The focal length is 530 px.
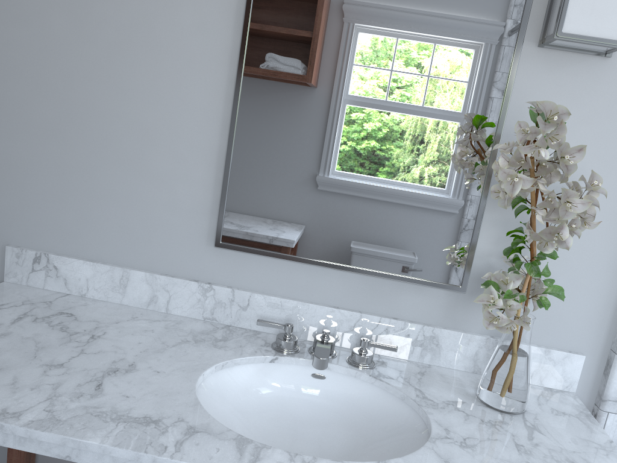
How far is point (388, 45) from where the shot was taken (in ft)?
4.38

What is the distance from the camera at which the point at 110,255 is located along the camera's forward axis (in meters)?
1.55

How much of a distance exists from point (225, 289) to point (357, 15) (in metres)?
0.80

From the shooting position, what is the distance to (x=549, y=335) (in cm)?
145

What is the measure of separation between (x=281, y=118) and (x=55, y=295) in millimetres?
826

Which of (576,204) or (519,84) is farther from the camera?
(519,84)

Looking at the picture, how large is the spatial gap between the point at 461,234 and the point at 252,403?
69cm

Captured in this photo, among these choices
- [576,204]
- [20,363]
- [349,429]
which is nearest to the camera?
[576,204]

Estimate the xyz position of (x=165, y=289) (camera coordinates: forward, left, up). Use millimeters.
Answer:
(1526, 409, -164)

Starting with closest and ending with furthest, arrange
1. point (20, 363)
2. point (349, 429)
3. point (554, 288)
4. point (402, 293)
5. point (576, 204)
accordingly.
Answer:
point (576, 204)
point (20, 363)
point (554, 288)
point (349, 429)
point (402, 293)

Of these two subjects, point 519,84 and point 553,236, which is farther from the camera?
point 519,84

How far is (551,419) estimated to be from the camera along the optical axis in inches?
50.6

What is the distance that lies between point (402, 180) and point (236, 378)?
66cm

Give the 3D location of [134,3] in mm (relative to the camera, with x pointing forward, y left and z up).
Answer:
(1410, 460, 600)

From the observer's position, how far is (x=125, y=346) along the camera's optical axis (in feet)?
4.25

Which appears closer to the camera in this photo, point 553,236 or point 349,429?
point 553,236

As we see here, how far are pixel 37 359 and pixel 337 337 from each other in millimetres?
750

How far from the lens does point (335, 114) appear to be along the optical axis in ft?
4.53

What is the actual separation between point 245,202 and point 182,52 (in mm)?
429

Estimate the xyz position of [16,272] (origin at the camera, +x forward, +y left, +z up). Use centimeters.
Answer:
(157, 86, -12)

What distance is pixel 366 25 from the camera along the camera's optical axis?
1333 mm

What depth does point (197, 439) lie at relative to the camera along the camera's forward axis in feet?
3.23

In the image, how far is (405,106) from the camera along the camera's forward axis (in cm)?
136
